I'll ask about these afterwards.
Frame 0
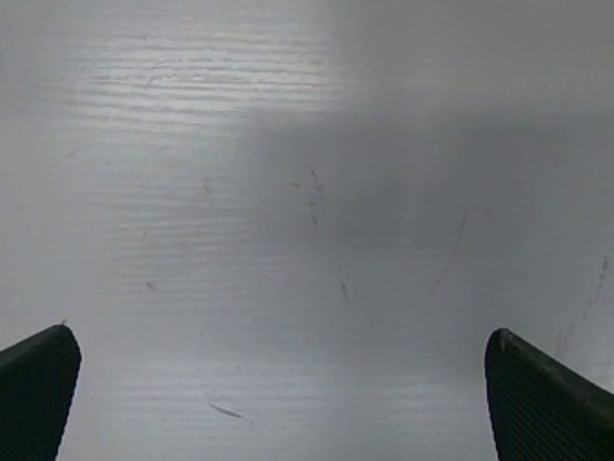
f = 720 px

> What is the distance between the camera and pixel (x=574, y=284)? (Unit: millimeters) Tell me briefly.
Roughly 259 mm from the viewpoint.
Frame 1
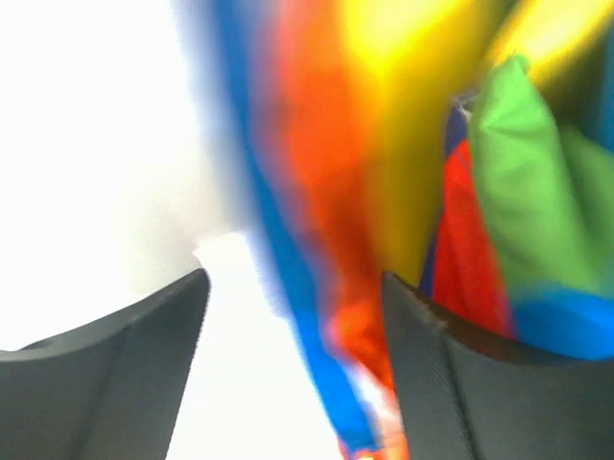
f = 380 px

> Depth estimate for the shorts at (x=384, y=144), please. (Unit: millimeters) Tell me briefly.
Approximately 149 mm.
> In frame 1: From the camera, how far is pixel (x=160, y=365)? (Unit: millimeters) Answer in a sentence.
I'd estimate 102 mm.
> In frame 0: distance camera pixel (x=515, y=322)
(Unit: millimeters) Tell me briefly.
Close to 264 mm.
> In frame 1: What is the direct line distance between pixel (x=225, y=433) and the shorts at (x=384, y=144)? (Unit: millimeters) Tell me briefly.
Roughly 167 mm in a straight line.
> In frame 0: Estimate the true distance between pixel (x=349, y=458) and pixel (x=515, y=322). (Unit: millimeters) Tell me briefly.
~84 mm
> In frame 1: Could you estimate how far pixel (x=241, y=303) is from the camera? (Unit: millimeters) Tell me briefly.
Close to 166 mm.
